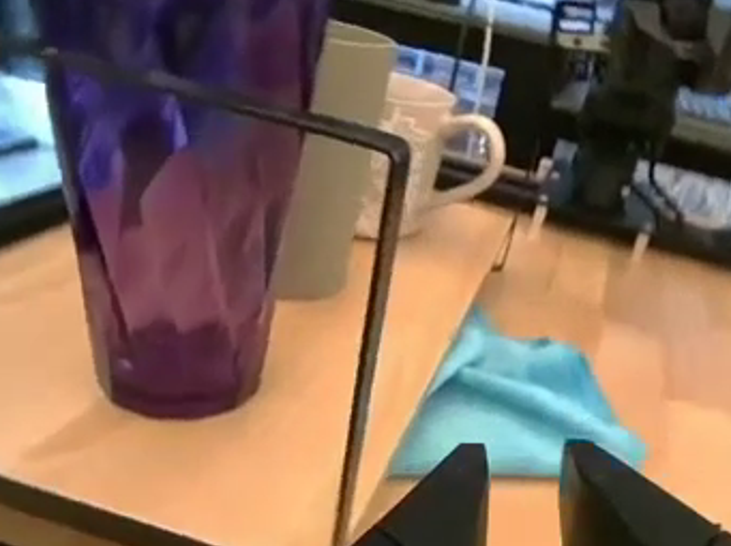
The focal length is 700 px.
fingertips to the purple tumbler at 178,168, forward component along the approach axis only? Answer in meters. About 0.117 meters, forward only.
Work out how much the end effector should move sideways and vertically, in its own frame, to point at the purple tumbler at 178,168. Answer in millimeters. Go 95 millimeters to the left and 38 millimeters up.
